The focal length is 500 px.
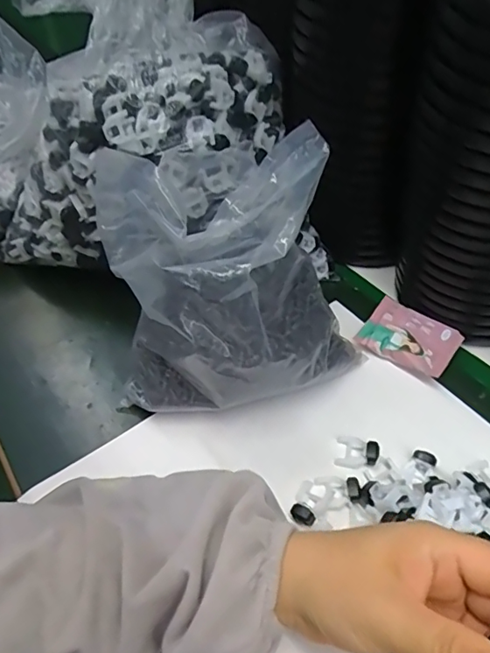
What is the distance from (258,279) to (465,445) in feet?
0.632

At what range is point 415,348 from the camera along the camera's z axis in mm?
403

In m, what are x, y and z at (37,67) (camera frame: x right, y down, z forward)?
(-0.183, -0.228, 0.438)

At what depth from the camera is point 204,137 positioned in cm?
38.8

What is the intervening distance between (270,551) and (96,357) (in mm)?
244

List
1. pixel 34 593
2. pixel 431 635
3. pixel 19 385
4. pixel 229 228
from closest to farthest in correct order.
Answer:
pixel 431 635, pixel 34 593, pixel 229 228, pixel 19 385

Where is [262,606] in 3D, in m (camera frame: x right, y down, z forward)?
(0.008, 0.135, 0.239)

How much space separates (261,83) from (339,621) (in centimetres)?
40.2

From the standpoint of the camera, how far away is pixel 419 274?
0.435 meters

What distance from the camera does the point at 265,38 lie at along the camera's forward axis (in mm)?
476

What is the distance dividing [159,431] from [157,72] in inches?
10.91

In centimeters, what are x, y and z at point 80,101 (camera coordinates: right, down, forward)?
(-12.6, -17.2, 38.0)

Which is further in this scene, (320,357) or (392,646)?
(320,357)

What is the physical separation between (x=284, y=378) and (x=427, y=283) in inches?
6.63

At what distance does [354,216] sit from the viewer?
490 millimetres

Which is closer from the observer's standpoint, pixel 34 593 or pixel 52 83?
pixel 34 593

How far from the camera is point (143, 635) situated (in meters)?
0.243

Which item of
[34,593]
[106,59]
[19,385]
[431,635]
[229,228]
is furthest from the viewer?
[19,385]

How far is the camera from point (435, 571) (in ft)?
0.742

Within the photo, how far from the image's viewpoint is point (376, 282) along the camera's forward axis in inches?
20.27

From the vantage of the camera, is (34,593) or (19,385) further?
(19,385)

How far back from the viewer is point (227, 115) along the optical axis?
404 mm

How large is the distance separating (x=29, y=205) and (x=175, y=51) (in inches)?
7.28
